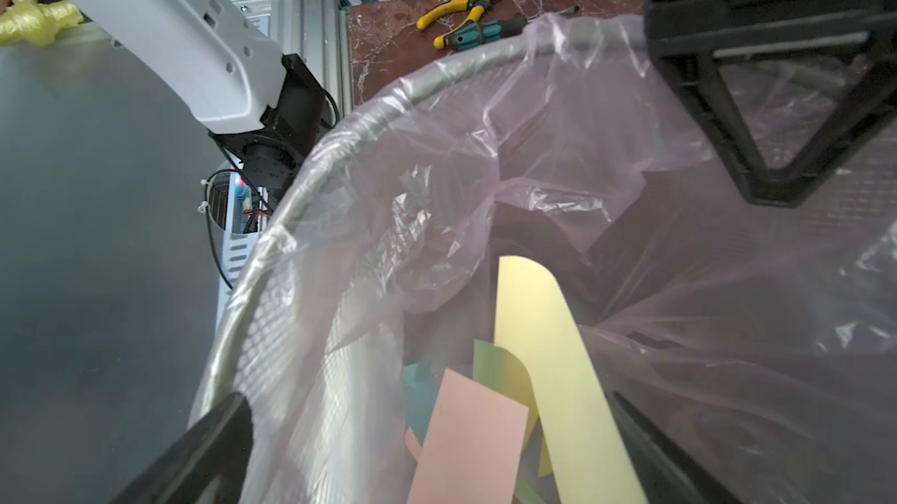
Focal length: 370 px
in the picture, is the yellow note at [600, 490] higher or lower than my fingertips Lower.
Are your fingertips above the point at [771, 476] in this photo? Yes.
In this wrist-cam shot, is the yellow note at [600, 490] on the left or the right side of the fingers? Right.
